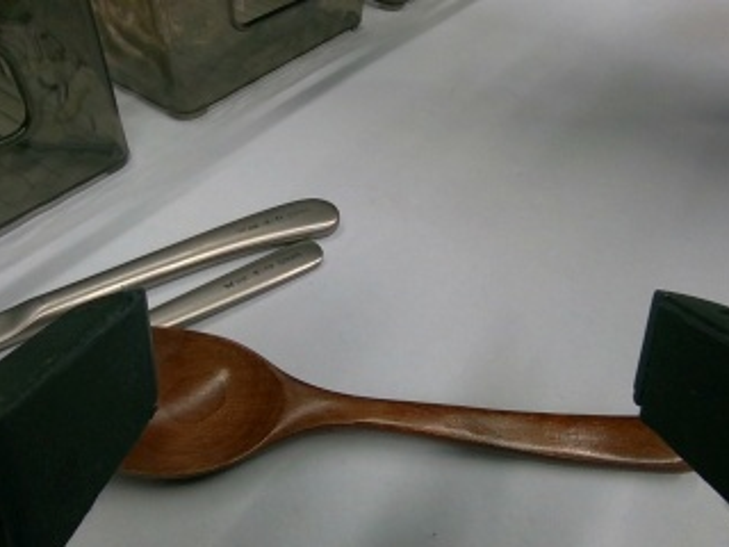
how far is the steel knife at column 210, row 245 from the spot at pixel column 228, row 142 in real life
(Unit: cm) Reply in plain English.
Taking depth into account, the spot at pixel column 228, row 142 and the steel knife at column 210, row 245 are 7.0 centimetres apart.

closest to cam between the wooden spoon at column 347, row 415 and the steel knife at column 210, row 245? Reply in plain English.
Of the steel knife at column 210, row 245 and the wooden spoon at column 347, row 415, the one nearer the lens is the wooden spoon.

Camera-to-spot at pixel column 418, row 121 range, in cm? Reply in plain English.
The spot at pixel column 418, row 121 lies at roughly 25.2 centimetres from the camera.

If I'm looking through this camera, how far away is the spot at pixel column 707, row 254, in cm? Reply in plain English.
From the viewpoint of this photo, the spot at pixel column 707, row 254 is 21.0 centimetres away.

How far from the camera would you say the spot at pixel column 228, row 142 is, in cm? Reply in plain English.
The spot at pixel column 228, row 142 appears at a camera distance of 22.3 centimetres.

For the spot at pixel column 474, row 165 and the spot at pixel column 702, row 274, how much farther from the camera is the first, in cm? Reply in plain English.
With the spot at pixel column 702, row 274 set to zero depth, the spot at pixel column 474, row 165 sits at 3.2 centimetres.

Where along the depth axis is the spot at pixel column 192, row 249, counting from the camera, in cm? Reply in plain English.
Relative to the camera, the spot at pixel column 192, row 249 sits at a depth of 17.2 centimetres.

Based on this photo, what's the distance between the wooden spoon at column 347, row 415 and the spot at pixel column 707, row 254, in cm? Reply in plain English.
The estimated distance from the spot at pixel column 707, row 254 to the wooden spoon at column 347, row 415 is 17.4 centimetres.

